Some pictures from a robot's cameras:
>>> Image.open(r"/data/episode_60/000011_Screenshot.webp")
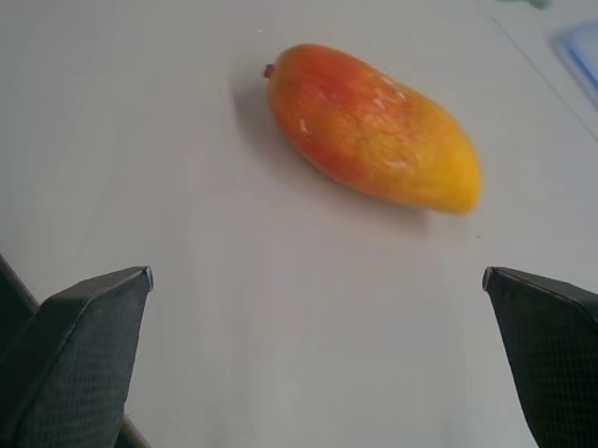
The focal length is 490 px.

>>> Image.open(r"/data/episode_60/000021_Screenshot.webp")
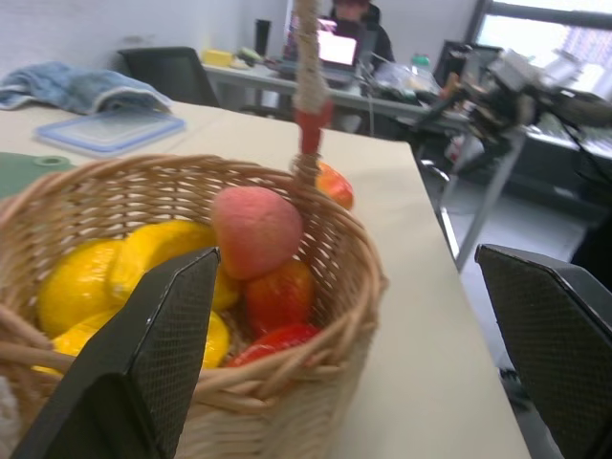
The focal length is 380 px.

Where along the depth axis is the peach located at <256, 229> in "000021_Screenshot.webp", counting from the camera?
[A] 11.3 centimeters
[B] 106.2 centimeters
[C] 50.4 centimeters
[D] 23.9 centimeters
[D]

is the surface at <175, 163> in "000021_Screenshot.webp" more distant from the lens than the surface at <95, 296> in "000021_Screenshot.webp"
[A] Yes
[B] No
[A]

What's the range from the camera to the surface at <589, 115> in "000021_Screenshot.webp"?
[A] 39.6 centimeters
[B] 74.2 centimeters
[A]

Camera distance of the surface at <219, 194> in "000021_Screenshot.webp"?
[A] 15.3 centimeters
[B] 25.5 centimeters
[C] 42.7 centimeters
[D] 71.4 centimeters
[B]

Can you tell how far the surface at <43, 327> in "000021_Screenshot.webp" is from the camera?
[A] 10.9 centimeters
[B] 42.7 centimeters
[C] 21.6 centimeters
[C]

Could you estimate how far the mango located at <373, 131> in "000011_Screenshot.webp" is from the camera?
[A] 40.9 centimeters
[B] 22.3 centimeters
[B]

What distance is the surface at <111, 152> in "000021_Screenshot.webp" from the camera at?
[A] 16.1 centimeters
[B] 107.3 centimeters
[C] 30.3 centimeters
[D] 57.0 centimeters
[D]

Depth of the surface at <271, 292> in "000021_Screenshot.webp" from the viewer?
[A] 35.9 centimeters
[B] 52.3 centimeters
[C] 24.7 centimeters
[C]

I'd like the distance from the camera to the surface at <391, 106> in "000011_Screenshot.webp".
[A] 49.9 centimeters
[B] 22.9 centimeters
[B]

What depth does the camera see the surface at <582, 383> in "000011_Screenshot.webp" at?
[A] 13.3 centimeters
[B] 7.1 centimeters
[B]

